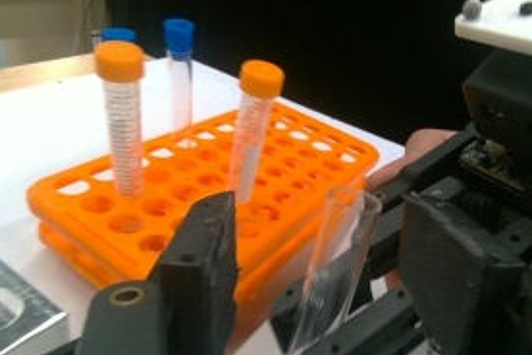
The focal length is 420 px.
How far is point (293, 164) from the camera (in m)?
0.314
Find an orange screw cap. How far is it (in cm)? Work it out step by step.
Position in the image: (120, 54)
Edges: (97, 61), (143, 61)
Size in pixels = 143 − 97 = 46 px
Real size ≈ 2.0 cm
Distance = focal length × real size ÷ size in pixels = 420 × 2.0 ÷ 46 = 18.3 cm
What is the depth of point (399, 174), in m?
0.177
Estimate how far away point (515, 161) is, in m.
0.158
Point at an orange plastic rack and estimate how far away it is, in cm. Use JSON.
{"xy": [108, 230], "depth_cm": 21.2}
